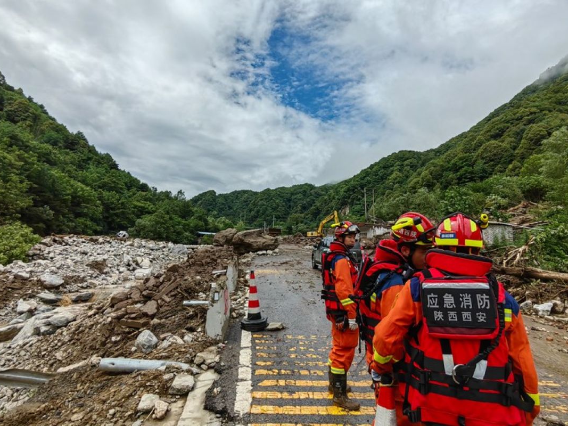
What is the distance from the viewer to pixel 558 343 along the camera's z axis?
570cm

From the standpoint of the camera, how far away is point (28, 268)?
14.0m

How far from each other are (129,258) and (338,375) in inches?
676

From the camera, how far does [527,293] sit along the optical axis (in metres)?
8.26

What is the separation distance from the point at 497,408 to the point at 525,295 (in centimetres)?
867

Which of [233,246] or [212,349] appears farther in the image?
[233,246]

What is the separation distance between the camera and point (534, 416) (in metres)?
1.56

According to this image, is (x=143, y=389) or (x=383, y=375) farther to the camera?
(x=143, y=389)

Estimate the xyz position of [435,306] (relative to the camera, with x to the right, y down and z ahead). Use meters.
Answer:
(0.78, 0.48, 1.61)

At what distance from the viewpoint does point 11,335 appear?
834 centimetres

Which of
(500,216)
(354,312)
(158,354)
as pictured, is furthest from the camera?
(500,216)

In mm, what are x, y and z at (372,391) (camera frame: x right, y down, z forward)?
(1063, 2133, 3790)

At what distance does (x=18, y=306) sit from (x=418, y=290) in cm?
1281

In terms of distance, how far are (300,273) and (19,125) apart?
80.5 m

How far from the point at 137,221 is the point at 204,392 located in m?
50.1

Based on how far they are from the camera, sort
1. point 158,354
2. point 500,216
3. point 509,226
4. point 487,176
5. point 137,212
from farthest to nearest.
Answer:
point 137,212 → point 487,176 → point 500,216 → point 509,226 → point 158,354

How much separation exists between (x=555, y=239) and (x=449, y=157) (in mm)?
54441

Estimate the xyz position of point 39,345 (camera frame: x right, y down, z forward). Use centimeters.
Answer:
(-517, 280, 700)

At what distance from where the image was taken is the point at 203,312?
19.9ft

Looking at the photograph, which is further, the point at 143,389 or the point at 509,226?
the point at 509,226

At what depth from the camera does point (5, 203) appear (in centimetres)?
2597

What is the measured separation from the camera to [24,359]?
21.6 feet

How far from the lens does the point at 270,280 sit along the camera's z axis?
38.4ft
